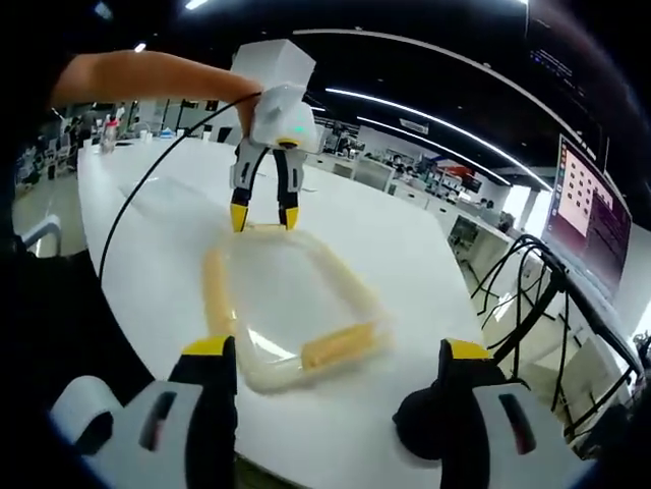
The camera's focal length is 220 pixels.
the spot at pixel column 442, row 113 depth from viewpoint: 3.442 m
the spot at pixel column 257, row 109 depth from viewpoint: 0.190 m
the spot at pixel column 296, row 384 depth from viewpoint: 0.127 m
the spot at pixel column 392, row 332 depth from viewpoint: 0.205 m
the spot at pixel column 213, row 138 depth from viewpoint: 3.045 m
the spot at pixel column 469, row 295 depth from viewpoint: 0.337 m
